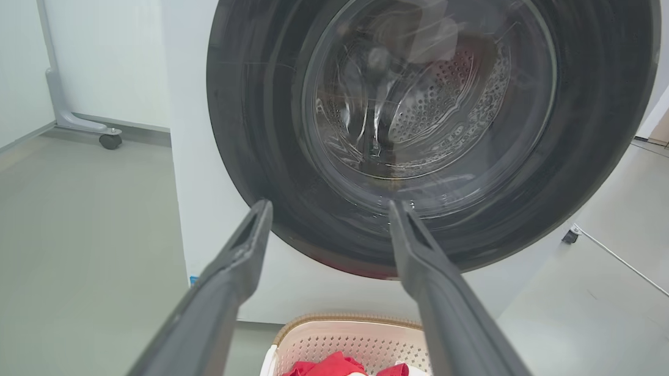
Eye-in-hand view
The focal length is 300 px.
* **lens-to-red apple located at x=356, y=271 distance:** Red apple not visible
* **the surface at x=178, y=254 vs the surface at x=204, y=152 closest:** The surface at x=204, y=152
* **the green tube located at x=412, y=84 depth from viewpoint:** Not found
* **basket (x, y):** x=328, y=339
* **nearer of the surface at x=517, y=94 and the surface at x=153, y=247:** The surface at x=517, y=94
